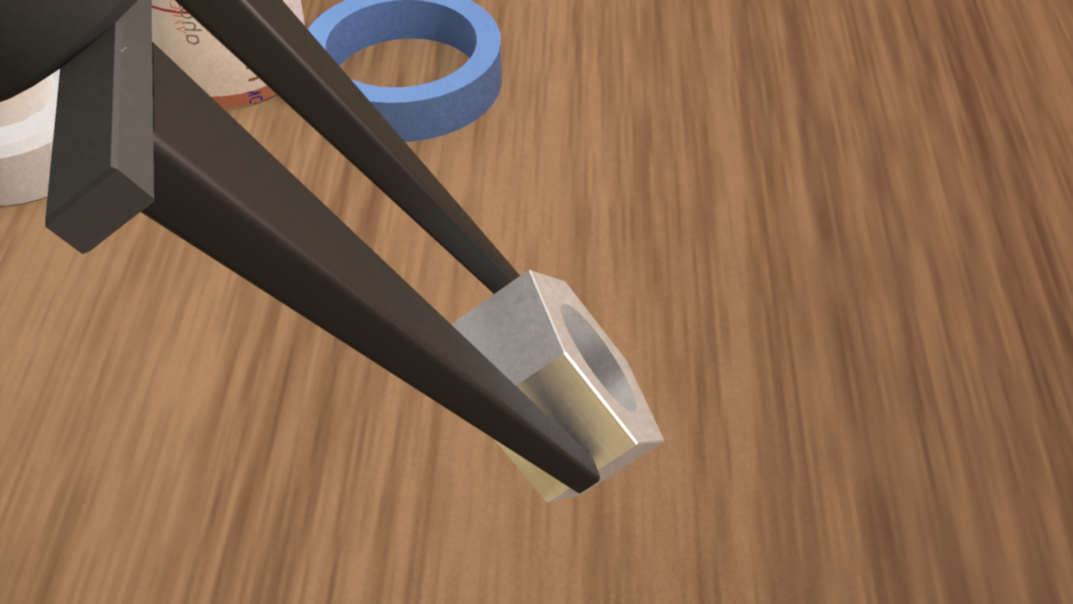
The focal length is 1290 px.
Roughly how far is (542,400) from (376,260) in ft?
0.175

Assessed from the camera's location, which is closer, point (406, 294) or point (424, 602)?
point (406, 294)

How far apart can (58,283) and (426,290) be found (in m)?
0.162

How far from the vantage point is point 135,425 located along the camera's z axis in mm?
509

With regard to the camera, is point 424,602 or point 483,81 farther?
point 483,81

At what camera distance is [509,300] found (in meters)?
0.241

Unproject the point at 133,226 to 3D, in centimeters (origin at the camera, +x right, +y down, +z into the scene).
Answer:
(-18.4, -3.5, 59.0)

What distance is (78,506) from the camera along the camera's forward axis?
1.582ft

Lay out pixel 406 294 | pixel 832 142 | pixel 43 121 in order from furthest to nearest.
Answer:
pixel 832 142
pixel 43 121
pixel 406 294

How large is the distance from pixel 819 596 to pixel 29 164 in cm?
39.1

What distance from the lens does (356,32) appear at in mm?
675

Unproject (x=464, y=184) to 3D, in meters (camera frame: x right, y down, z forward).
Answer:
(-0.034, -0.055, 0.608)

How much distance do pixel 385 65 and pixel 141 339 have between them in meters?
0.212

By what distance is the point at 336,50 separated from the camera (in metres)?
0.666

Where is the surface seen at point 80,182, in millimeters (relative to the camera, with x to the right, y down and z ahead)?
(-48, -12, 134)

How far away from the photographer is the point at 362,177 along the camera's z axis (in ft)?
2.008

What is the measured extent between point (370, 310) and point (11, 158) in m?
0.458

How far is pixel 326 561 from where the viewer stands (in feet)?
1.524

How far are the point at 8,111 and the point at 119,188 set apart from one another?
49.5cm

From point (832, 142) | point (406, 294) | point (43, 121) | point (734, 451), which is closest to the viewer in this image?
point (406, 294)

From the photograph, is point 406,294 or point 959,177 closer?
point 406,294

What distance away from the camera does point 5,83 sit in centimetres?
15.7

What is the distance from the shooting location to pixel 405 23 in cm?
68.4
